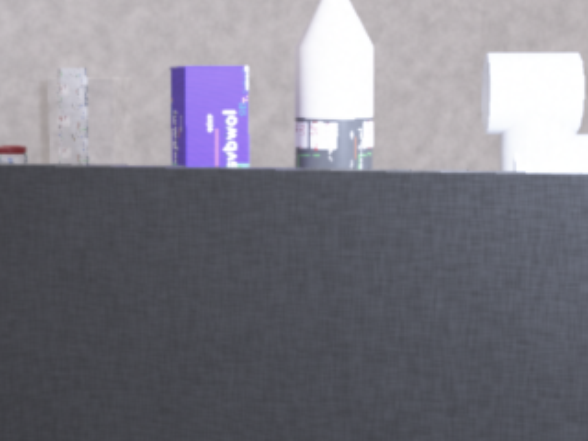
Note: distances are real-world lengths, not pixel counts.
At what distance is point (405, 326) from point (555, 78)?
669mm

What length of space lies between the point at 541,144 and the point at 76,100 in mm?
1323

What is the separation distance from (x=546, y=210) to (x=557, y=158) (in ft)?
2.129

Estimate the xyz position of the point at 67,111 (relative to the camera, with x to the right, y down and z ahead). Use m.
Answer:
(-0.459, -0.221, 2.593)

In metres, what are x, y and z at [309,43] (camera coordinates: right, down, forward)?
(0.017, -0.195, 1.417)

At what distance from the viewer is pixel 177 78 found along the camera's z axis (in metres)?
1.413

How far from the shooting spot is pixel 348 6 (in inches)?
56.29

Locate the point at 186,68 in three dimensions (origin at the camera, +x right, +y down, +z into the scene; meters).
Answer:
(-0.115, -0.163, 1.380)

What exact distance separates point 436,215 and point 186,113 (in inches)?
21.72

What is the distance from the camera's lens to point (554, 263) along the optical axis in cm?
87.2

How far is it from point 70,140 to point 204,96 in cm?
126.3

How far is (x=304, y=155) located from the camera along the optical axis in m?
1.434

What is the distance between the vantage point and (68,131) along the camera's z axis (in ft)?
8.525

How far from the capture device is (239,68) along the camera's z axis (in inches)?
55.12

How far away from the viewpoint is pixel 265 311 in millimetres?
930

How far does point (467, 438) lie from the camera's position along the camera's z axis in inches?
35.47

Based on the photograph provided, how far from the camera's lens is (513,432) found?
89.2 centimetres
